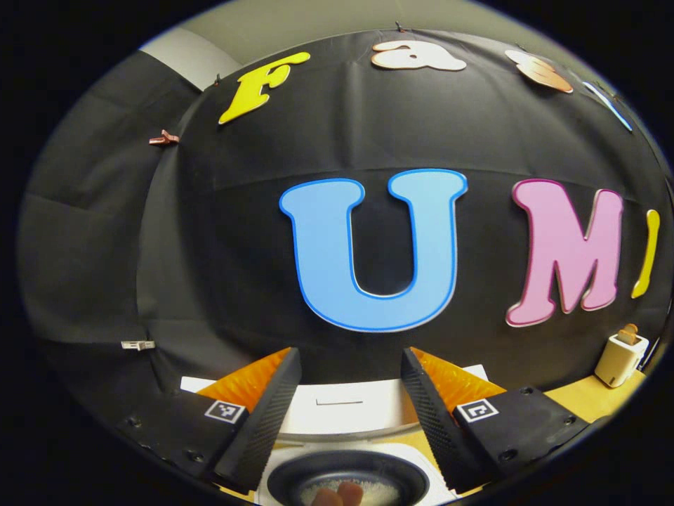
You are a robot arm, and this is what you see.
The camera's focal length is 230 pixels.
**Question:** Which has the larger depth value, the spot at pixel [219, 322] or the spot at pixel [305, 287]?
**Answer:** The spot at pixel [219, 322]

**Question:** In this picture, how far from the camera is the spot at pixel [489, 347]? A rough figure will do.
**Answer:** 0.33 m

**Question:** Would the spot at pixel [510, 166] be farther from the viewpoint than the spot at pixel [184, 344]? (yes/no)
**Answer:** No

